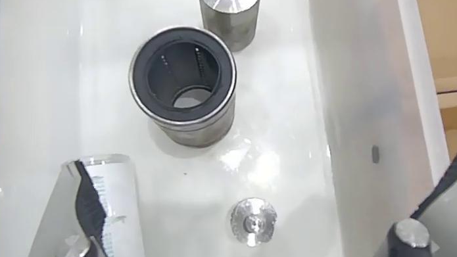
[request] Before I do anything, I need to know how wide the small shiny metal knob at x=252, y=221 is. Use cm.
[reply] 3.0 centimetres
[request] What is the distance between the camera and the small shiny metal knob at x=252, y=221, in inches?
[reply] 8.2 inches
